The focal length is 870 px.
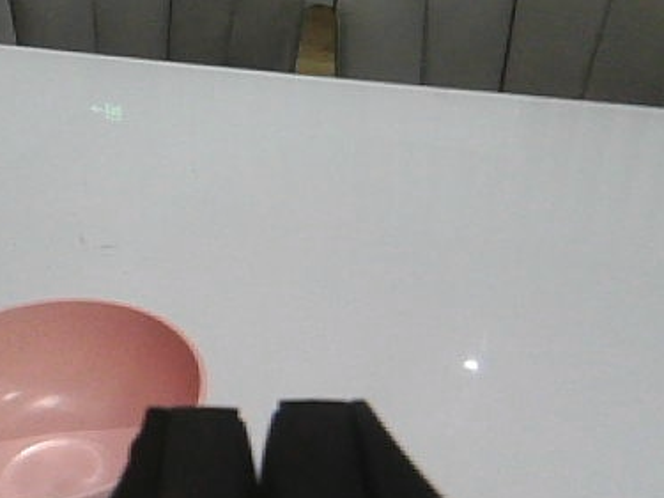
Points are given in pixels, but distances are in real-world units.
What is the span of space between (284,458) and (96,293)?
1.466 ft

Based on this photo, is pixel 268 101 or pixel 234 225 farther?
pixel 268 101

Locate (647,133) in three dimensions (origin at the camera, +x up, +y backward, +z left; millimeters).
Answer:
(101, -802, -274)

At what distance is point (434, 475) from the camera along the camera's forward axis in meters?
0.412

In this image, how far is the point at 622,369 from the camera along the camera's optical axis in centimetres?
49.8

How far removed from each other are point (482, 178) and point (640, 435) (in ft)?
0.969

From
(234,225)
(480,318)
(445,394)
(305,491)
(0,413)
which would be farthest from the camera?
(234,225)

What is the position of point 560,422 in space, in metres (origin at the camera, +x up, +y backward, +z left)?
(-0.086, -0.453, -0.113)

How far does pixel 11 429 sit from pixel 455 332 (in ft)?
0.837

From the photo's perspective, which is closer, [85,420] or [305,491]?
[305,491]

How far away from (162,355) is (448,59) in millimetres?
960

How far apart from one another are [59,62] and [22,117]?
15.9cm

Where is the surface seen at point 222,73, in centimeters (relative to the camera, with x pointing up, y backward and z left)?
(18.2, -89.5, 11.4)

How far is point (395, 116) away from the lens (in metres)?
0.813

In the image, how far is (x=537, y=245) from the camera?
61.2cm

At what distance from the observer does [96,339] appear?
412 mm

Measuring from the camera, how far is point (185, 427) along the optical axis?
0.102 metres

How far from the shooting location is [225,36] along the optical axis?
4.380 ft

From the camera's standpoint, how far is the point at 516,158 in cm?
74.1

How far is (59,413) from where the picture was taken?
403mm

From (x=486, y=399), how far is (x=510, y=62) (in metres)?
0.899

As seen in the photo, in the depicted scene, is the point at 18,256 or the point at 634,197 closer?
the point at 18,256

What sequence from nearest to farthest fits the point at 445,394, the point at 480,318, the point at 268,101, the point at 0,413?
1. the point at 0,413
2. the point at 445,394
3. the point at 480,318
4. the point at 268,101
